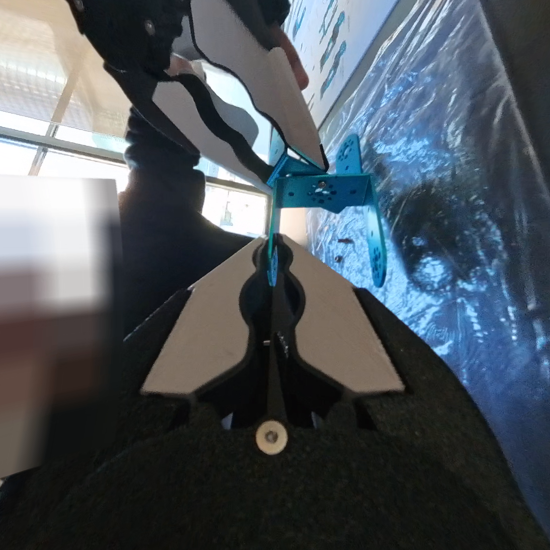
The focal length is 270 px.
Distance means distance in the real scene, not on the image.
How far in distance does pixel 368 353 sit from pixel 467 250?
0.229ft

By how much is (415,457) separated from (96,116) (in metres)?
2.452

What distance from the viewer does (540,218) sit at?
0.281 feet

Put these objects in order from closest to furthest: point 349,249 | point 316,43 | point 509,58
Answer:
point 509,58
point 349,249
point 316,43

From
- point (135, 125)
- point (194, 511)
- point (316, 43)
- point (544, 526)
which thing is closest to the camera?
point (194, 511)

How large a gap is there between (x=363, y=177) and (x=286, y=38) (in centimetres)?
8.5

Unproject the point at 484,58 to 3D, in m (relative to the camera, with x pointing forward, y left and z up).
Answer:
(0.110, -0.087, 0.091)

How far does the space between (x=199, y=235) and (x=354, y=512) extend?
1.515ft

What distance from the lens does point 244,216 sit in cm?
224.1

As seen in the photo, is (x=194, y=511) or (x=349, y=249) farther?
(x=349, y=249)

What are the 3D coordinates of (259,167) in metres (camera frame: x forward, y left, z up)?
(0.168, 0.011, 0.068)

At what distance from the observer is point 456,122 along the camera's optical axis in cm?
11.9

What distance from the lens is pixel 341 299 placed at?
0.091 metres

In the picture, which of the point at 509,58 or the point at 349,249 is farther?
the point at 349,249

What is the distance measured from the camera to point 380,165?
0.170m

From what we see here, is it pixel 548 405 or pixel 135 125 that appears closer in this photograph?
pixel 548 405

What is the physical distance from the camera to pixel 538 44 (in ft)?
0.299

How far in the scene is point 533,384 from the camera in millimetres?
83

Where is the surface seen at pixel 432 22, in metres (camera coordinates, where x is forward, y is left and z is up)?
(0.140, -0.084, 0.136)

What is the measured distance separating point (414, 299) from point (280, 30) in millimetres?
154

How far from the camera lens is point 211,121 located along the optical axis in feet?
0.529

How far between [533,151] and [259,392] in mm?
343

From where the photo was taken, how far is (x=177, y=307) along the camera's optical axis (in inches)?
3.43
